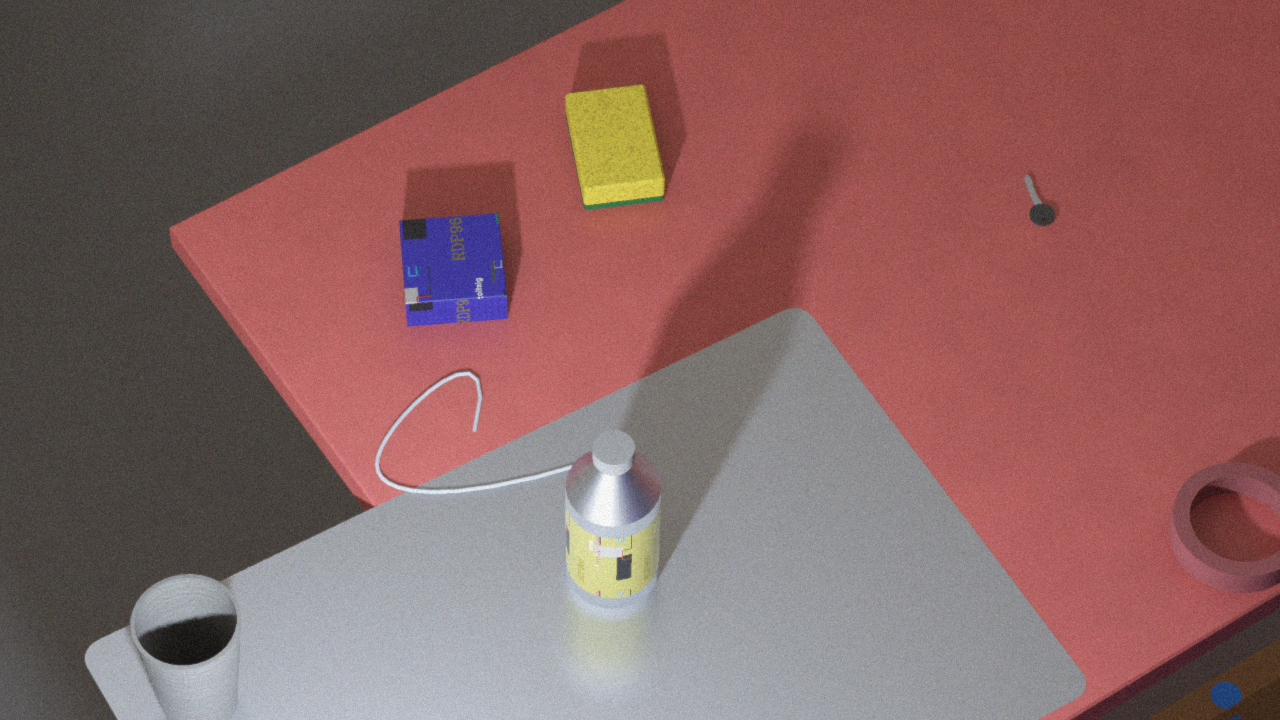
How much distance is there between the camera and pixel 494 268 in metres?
2.819

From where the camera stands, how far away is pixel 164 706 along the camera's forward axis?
2592 mm

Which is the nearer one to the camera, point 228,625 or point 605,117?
point 228,625

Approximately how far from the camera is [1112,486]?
108.18 inches

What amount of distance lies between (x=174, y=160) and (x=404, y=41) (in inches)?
12.03

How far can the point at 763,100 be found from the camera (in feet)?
9.707

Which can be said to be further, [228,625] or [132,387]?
[132,387]

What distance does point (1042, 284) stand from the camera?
2856 mm

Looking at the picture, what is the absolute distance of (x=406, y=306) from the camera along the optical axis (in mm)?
2802

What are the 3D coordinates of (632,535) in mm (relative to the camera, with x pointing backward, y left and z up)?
(-2603, 5, -126)

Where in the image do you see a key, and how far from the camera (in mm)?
[1038, 207], 2896 mm

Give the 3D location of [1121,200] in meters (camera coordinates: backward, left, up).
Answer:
(-2.904, -0.386, 0.128)

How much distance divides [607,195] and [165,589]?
1.745 feet

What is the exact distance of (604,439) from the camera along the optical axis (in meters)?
2.569

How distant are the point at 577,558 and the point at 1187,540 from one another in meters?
0.455

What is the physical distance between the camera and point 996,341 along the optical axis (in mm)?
2824

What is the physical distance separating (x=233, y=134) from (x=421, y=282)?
130.7cm

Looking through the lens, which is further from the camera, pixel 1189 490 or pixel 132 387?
pixel 132 387
